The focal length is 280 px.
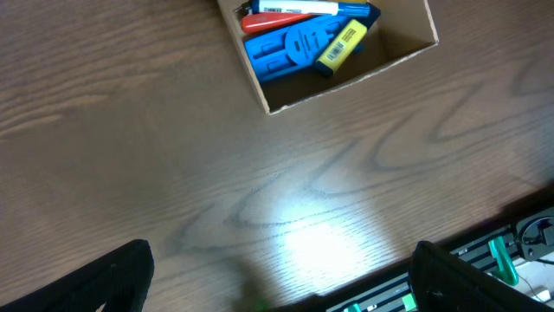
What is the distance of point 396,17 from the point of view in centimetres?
33.0

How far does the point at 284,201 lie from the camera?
0.394 m

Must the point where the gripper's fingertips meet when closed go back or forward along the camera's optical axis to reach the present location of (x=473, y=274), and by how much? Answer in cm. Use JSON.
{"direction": "back", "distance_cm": 2.7}

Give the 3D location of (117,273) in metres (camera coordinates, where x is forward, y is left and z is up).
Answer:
(0.077, 0.045, -0.032)

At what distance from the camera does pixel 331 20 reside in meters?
0.344

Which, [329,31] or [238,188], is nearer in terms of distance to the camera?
[329,31]

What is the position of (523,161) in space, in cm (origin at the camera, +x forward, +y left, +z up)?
(42.0, -36.9, -0.8)

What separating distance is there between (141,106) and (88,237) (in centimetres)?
19.3

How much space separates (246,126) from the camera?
0.375 metres

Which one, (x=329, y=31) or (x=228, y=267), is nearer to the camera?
(x=329, y=31)

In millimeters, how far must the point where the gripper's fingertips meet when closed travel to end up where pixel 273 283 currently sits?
349

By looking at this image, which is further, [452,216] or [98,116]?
[452,216]

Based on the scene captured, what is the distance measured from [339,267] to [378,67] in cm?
29.1

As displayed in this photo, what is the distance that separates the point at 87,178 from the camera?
1.198 feet

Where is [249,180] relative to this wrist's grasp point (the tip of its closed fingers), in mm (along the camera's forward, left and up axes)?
(290, 39, 0)

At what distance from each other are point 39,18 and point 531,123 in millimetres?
678

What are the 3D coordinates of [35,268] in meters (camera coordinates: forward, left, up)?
(0.375, 0.327, -0.151)

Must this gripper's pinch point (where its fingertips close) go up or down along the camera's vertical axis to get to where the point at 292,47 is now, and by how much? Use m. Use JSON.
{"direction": "up", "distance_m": 0.165}

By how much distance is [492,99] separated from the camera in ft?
1.319

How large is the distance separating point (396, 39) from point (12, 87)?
477 millimetres

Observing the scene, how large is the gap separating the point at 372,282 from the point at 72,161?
1.472ft

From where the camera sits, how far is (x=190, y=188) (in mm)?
380

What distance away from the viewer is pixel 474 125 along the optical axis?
405mm

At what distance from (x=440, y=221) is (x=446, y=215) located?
0.042 feet

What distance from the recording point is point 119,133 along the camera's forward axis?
14.23 inches
